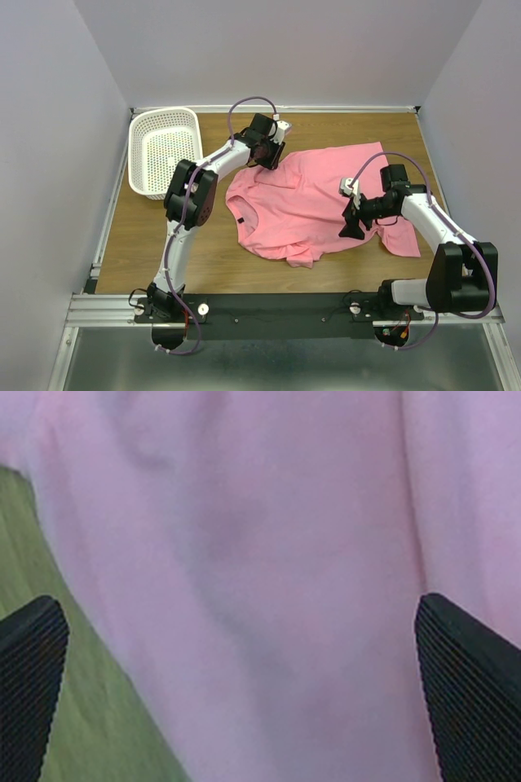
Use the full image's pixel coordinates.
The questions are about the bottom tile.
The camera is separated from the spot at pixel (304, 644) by 223 mm.
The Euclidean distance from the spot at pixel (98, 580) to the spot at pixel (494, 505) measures 117 mm.
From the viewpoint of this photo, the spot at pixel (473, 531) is 212 mm away.
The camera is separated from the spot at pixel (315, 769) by 227 mm.
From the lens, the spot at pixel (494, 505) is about 210 mm away.
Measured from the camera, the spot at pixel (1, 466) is 233 mm away.
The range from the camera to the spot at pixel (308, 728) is 226 mm.
